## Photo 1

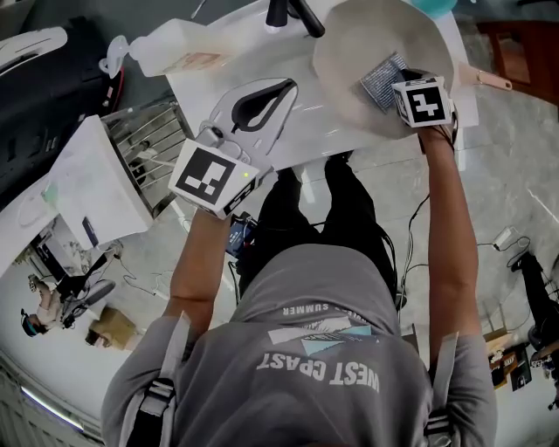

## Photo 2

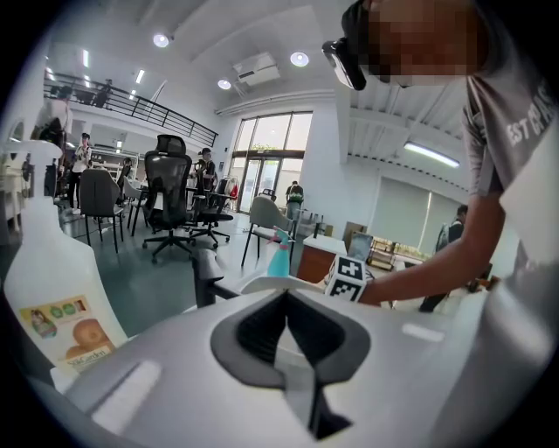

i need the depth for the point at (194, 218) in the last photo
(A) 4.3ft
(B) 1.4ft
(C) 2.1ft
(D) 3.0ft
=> (A)
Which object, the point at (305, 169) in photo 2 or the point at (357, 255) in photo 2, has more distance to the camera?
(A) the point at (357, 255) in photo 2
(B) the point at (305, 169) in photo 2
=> (B)
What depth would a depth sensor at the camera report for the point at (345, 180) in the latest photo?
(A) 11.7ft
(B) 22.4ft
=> (A)
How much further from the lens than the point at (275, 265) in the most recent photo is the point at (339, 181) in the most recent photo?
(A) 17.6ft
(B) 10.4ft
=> (B)
